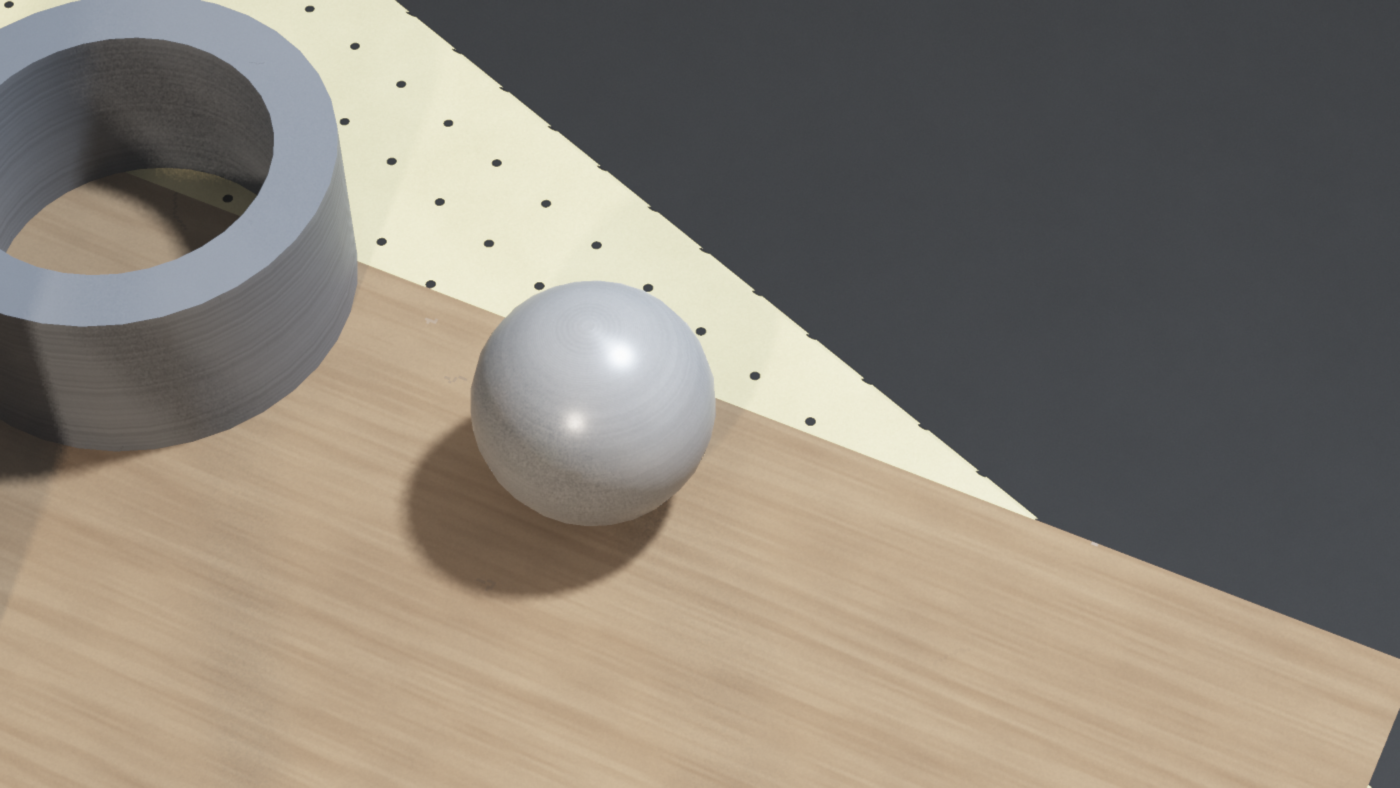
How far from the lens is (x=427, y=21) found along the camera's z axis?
2.069m

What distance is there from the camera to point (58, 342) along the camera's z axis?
2.285ft

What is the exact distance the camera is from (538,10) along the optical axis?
207.4 centimetres

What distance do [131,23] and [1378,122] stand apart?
1.388 metres

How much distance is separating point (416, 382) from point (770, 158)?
1263 mm

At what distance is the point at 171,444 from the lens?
72.9cm

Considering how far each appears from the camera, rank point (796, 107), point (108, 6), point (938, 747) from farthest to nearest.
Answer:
point (796, 107) → point (108, 6) → point (938, 747)

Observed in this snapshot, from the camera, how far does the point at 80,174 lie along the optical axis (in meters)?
0.778

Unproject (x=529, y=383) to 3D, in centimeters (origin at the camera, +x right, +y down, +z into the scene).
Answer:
(-3.8, -0.2, 67.6)

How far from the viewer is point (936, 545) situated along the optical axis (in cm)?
71.0

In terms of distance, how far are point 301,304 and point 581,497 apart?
0.091 m

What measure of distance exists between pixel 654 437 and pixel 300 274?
100 millimetres

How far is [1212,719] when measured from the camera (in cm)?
68.0

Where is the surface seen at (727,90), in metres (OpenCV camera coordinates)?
(0.018, -0.203, 2.027)

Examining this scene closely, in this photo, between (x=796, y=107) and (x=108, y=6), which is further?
(x=796, y=107)

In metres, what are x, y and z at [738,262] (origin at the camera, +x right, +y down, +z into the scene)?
(0.025, -0.084, 1.936)

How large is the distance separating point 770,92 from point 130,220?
1.276m

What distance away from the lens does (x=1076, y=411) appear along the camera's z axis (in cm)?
186.0

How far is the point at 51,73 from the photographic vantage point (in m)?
0.747

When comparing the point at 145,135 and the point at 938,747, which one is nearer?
the point at 938,747

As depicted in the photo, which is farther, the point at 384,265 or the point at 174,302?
the point at 384,265

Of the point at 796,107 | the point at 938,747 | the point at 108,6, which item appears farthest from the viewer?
the point at 796,107

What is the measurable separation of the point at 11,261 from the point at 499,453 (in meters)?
0.124
